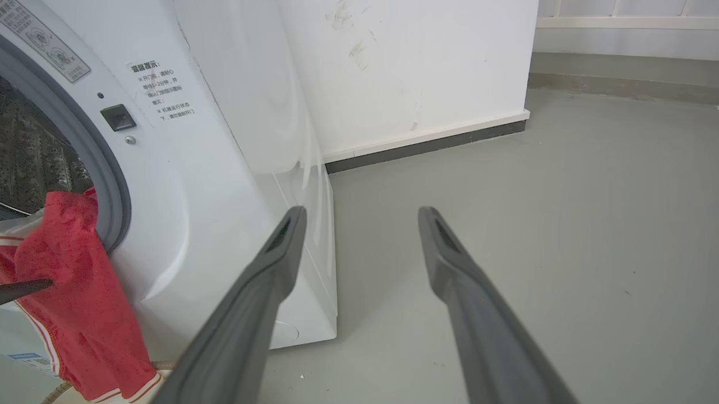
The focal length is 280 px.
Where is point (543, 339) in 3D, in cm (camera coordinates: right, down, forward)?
(31.7, 23.8, 48.9)

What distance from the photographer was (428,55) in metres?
0.805

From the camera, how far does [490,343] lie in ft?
0.218

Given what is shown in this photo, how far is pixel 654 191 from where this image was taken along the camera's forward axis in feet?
2.239

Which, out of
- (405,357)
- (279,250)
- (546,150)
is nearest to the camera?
(279,250)

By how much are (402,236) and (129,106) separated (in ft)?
1.986

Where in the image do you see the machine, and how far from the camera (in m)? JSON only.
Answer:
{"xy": [221, 196], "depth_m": 0.302}

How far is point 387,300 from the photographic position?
60.5cm

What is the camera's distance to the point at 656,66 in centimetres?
107.1

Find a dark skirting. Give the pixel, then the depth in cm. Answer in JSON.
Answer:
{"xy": [428, 143], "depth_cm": 97.5}

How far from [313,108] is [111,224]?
65.2 centimetres

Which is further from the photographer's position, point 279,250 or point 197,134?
point 197,134

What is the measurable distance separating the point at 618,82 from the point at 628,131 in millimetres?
326

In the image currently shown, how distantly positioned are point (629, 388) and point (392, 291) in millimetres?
406

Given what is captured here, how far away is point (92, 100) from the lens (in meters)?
0.247

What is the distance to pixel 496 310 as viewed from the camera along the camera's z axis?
72 millimetres

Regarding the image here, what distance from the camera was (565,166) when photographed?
2.668ft

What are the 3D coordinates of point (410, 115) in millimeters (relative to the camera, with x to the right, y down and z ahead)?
(162, -280, 914)

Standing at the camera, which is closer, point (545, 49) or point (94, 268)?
point (94, 268)
